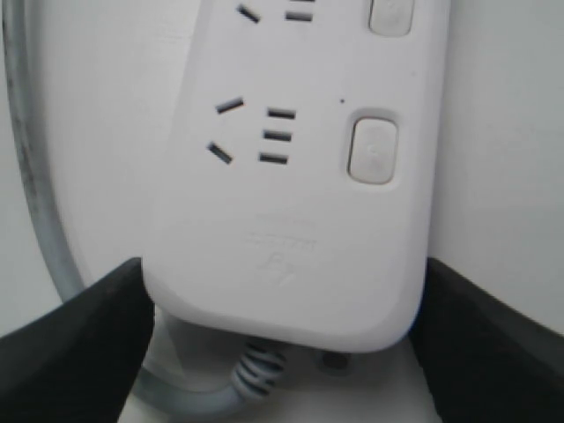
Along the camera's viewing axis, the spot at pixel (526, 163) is 13.6 cm out.
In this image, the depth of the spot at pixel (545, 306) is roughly 12.7 cm.
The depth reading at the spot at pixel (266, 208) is 9.9 cm.
